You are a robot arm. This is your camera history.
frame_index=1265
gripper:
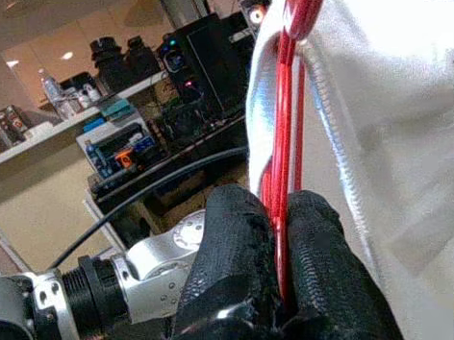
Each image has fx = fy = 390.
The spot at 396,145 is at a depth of 5.4 inches.
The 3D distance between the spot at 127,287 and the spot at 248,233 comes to 10.3 inches.
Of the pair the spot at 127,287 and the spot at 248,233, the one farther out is the spot at 127,287.
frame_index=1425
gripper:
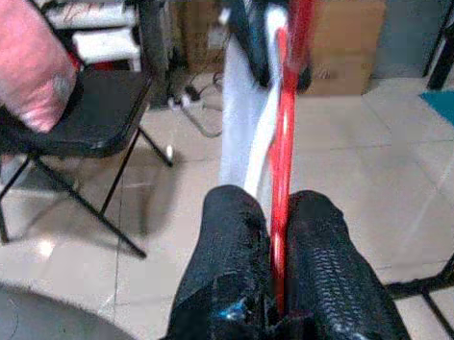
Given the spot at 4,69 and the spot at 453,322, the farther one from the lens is the spot at 453,322.
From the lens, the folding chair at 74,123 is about 38.1 inches away.
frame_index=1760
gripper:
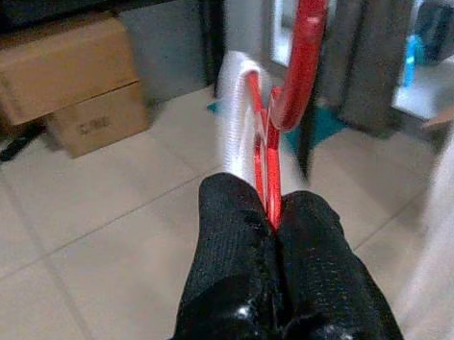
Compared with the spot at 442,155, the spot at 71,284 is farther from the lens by 20.4 inches.
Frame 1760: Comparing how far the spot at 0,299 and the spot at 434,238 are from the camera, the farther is the spot at 0,299.
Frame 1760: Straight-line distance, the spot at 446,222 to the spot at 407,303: 6.7 inches.
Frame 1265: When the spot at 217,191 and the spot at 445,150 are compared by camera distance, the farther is the spot at 445,150.
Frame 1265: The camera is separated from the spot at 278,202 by 3.4 inches.
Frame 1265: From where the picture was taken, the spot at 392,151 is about 5.4 inches away.
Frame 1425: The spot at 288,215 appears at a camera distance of 3.3 inches.
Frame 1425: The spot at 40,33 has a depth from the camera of 35.3 inches.
